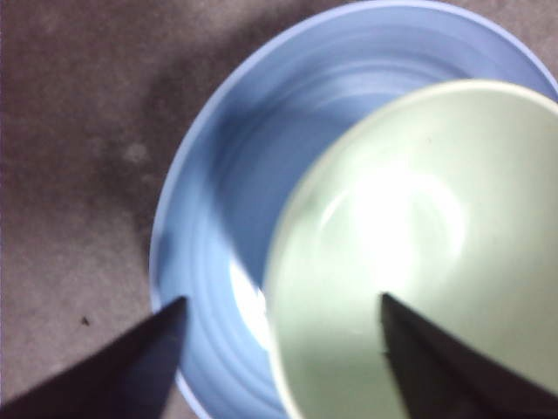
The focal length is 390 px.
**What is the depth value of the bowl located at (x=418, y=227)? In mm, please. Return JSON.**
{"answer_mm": 181}

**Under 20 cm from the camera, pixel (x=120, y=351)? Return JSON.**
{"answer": true}

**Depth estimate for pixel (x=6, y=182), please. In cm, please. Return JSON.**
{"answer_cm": 14.3}

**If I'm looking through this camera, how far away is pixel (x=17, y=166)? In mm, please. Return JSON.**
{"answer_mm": 143}

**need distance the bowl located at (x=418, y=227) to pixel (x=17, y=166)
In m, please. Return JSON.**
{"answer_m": 0.163}

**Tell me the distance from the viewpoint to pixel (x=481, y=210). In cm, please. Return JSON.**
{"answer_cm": 17.5}

